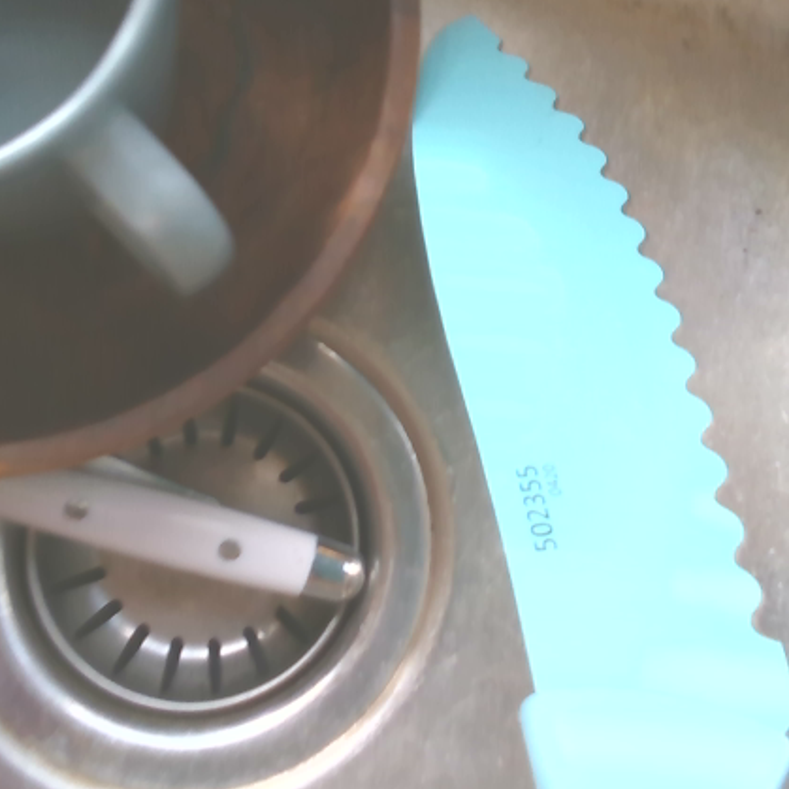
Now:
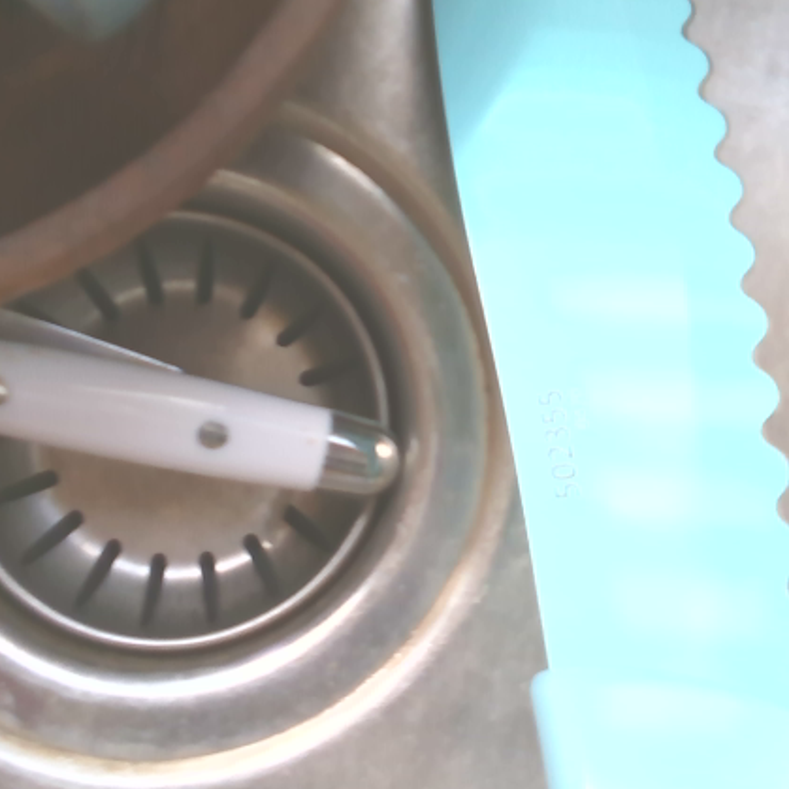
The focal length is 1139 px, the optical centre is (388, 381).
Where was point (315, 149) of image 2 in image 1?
[319, 347]
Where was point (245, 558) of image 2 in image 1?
[243, 644]
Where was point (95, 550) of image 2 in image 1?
[129, 631]
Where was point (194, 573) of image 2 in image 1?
[204, 653]
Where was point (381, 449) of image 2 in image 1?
[352, 567]
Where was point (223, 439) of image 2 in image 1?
[237, 553]
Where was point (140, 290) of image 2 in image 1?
[180, 436]
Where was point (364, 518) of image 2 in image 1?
[336, 619]
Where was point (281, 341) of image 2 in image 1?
[282, 478]
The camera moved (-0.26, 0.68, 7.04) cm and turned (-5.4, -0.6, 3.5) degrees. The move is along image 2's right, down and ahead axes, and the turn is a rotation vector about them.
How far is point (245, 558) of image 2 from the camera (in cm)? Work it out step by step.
Match in image 1: (243, 644)
Lens distortion: small
With the camera's turn undone = (243, 644) rotated by (5.4, 0.6, -3.5) degrees = (270, 541)
Shift in x = 270 - 245 = 25 px
Pixels from centre = 270 - 388 = -118 px
Depth = (focal length * move right - pixels from centre * move ahead) / shift = (1139 * (-0.26) - (-118) * 7.04) / 25 = (-296.14 - (-830.72)) / 25 = 534.58 / 25 = 21.4 cm
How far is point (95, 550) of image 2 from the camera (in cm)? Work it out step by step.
Match in image 1: (129, 631)
Lens distortion: small
With the camera's turn undone = (129, 631) rotated by (5.4, 0.6, -3.5) degrees = (158, 535)
Shift in x = 158 - 95 = 63 px
Pixels from centre = 158 - 388 = -230 px
Depth = (focal length * move right - pixels from centre * move ahead) / shift = (1139 * (-0.26) - (-230) * 7.04) / 63 = (-296.14 - (-1619.2)) / 63 = 1323.06 / 63 = 21.0 cm
